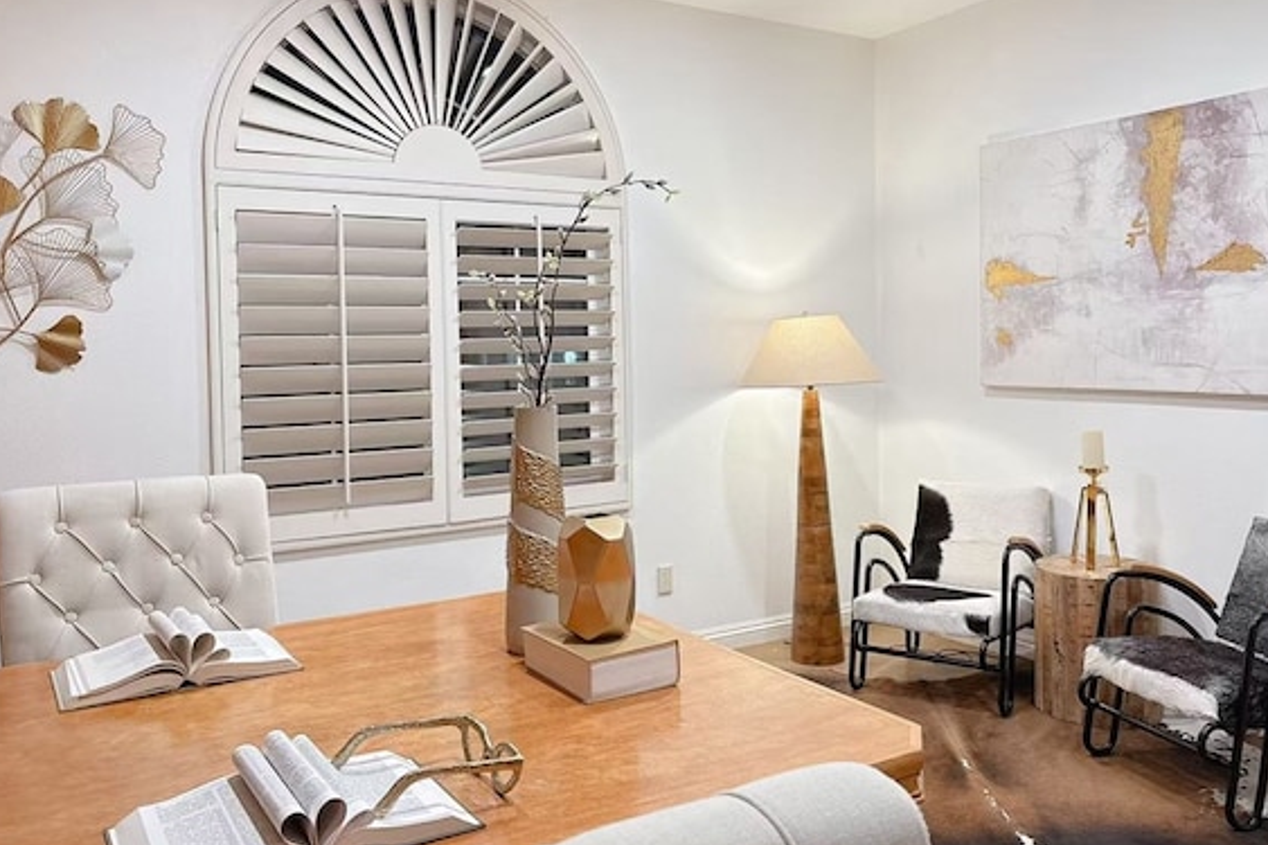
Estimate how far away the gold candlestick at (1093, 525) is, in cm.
358.2
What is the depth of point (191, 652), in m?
1.665
